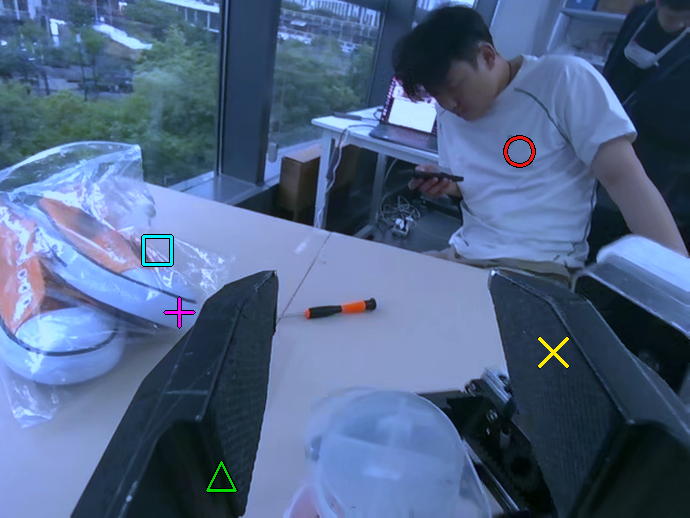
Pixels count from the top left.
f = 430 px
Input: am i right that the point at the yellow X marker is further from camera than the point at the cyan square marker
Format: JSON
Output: {"estimate": false}
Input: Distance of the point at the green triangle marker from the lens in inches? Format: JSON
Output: {"estimate_in": 2.5}
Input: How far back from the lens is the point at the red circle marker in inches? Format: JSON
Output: {"estimate_in": 39.1}
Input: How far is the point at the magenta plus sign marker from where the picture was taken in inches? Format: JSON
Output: {"estimate_in": 14.2}
